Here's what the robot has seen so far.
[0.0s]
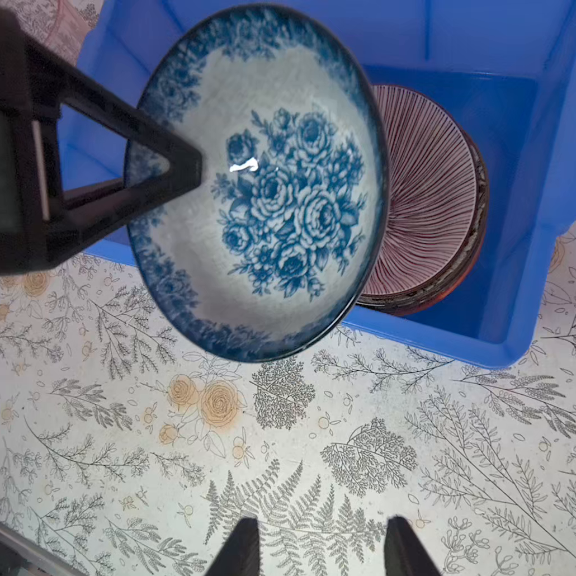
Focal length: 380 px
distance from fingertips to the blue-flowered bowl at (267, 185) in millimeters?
Close to 146 mm.
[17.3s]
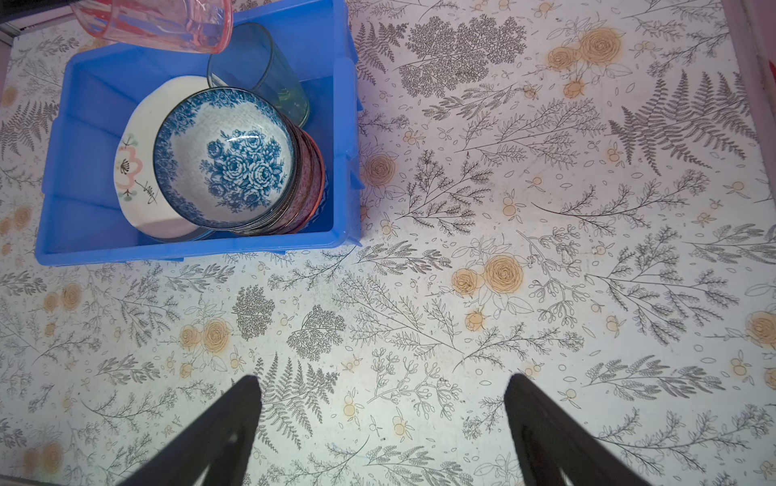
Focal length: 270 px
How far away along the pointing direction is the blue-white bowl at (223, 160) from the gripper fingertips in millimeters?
216 mm along the approach axis.
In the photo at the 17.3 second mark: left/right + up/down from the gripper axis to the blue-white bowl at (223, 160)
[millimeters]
Adjust 158 mm to the left and 28 mm up.
